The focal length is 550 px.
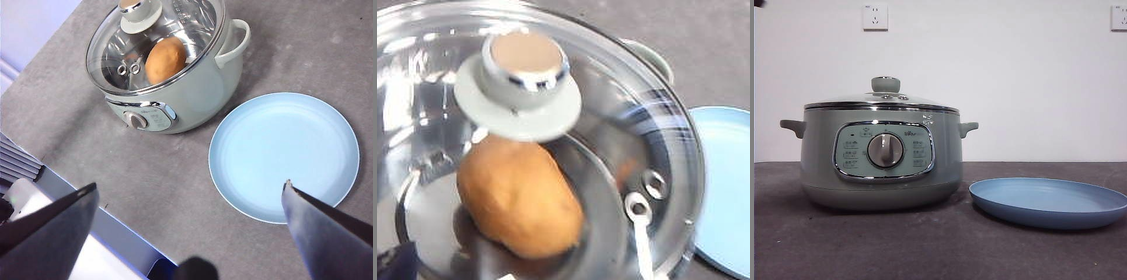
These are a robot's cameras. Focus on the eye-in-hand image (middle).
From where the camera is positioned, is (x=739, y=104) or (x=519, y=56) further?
(x=739, y=104)

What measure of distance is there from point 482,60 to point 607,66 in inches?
5.20

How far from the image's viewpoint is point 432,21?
38.2 centimetres

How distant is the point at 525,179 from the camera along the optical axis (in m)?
0.36

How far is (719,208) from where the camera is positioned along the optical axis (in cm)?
49.8

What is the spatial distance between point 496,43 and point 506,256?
0.17 metres

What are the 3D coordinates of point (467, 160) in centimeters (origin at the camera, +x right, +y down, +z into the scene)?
(-6.3, 1.4, 37.5)

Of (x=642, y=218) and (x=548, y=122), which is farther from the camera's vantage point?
(x=642, y=218)

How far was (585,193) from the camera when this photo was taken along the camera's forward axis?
43.5cm

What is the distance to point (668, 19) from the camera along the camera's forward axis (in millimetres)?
690

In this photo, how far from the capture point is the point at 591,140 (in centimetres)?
43.4

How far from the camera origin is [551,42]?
305mm

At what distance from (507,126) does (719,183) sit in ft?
0.95

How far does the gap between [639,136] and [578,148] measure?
0.221 feet

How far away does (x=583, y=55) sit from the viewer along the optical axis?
0.40 meters

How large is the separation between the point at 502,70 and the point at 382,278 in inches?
7.16

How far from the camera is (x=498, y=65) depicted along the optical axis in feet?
0.94

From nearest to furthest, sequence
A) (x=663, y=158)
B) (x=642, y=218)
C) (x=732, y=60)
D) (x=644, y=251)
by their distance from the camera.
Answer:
1. (x=644, y=251)
2. (x=642, y=218)
3. (x=663, y=158)
4. (x=732, y=60)

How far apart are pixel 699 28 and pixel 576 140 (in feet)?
1.07

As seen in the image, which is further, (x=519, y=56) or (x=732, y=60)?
(x=732, y=60)

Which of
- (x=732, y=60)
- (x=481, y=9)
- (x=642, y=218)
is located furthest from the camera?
(x=732, y=60)

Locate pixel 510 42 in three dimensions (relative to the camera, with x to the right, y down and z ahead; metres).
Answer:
(-0.028, -0.052, 0.298)

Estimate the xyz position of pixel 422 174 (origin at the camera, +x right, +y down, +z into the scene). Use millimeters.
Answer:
(-102, 25, 414)
